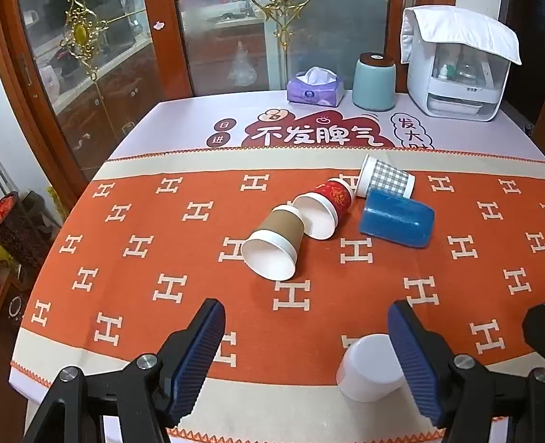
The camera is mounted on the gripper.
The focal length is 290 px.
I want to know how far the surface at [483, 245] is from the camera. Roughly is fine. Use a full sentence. The distance from the camera to the surface at [483, 245] is 0.39 m.
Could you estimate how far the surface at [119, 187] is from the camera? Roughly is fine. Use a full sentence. The surface at [119, 187] is at a depth of 0.58 m.
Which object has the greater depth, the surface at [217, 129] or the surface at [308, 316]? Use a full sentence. For the surface at [217, 129] versus the surface at [308, 316], the deeper object is the surface at [217, 129].
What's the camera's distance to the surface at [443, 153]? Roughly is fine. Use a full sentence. From where the picture was taken, the surface at [443, 153] is about 0.56 m away.
